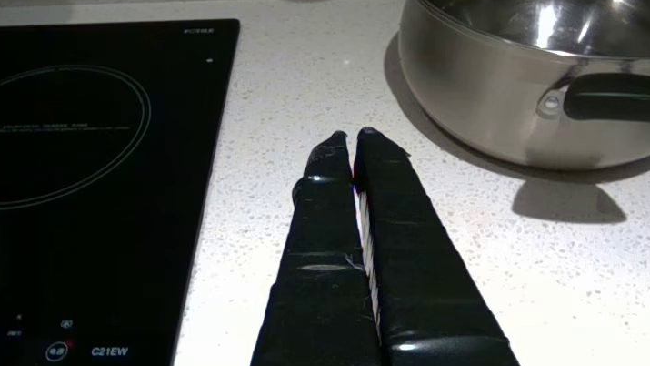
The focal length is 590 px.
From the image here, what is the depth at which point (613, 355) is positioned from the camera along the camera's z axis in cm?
29.6

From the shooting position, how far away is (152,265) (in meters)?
0.344

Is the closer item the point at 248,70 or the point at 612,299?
the point at 612,299

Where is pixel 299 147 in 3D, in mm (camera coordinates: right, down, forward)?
(-18, -25, 411)

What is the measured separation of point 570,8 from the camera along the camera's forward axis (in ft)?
1.481

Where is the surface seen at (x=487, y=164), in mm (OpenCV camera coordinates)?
(108, -12, 392)

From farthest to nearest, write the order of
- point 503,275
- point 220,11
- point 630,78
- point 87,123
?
point 220,11, point 87,123, point 503,275, point 630,78

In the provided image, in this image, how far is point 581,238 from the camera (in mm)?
346

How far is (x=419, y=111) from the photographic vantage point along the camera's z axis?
0.431 meters

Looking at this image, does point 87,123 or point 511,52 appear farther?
point 87,123

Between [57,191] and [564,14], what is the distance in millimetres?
393

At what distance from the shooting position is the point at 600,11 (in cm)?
44.2

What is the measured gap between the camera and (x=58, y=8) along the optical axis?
56.0cm

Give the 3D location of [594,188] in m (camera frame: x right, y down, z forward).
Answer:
(0.169, 0.004, 0.371)

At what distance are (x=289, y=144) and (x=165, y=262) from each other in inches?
4.82

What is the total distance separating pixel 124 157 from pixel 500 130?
25.4 centimetres

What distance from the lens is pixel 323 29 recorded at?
50.2 centimetres

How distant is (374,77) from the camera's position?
0.458 metres

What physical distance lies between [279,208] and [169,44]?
21.0 centimetres

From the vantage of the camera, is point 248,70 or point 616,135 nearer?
point 616,135

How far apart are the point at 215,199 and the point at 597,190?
0.793ft

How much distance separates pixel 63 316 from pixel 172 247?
71mm

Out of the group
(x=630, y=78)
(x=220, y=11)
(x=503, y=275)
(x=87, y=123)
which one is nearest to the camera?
(x=630, y=78)
